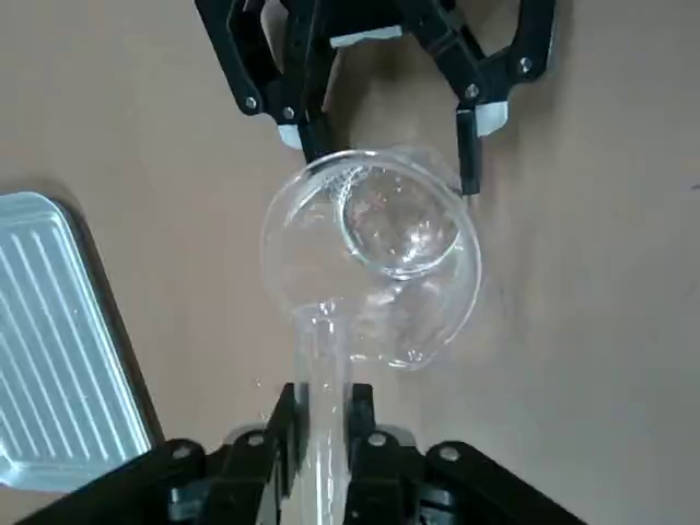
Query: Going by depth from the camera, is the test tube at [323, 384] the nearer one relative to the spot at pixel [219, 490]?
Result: No.
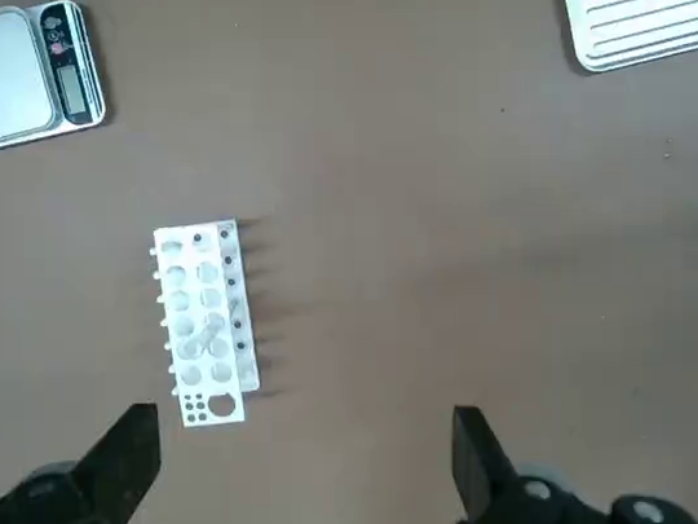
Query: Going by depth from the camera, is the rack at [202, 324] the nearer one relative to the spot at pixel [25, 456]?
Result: Yes.
